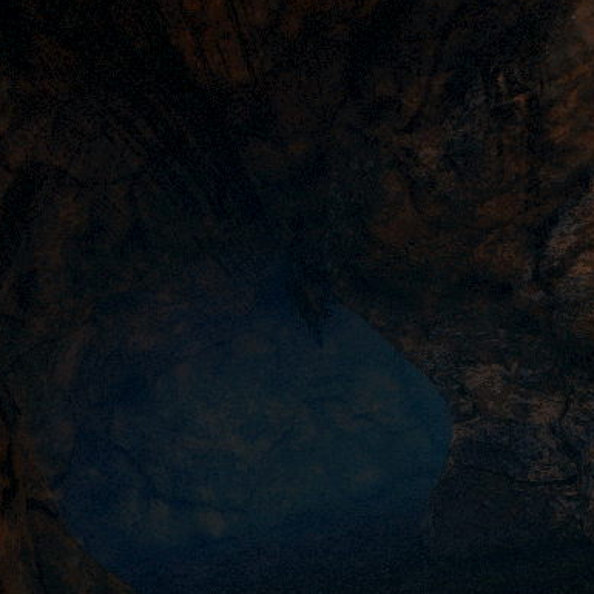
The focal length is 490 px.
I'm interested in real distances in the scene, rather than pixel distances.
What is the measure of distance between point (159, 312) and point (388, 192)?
484 cm

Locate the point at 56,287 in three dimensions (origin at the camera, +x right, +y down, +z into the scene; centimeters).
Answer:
(-291, -11, 569)

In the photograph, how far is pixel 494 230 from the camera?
4.92 meters

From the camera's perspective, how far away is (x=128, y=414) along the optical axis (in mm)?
10026

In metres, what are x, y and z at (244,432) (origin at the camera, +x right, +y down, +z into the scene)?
(-1.25, 3.18, 11.13)

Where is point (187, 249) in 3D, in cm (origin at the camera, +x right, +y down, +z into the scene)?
(-159, -66, 705)

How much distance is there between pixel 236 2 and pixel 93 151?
2.12 meters

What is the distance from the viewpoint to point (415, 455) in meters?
11.6

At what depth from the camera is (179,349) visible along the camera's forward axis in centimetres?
1017

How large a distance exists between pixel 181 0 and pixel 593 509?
5.26 metres

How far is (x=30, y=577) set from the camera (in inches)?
139

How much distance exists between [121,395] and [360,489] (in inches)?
227

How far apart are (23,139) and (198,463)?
8382 mm

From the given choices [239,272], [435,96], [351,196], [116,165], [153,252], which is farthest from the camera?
[239,272]

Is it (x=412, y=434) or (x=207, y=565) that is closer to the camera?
(x=207, y=565)

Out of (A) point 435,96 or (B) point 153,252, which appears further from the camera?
(B) point 153,252

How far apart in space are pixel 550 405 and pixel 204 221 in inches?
187

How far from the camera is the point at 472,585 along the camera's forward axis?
4.49m

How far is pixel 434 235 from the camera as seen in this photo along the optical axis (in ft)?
17.3

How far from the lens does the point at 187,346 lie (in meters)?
10.3

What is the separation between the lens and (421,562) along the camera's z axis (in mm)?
5525

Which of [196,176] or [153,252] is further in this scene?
[153,252]

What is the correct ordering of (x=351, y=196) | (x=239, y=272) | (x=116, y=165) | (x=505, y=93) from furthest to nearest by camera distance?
(x=239, y=272), (x=351, y=196), (x=116, y=165), (x=505, y=93)
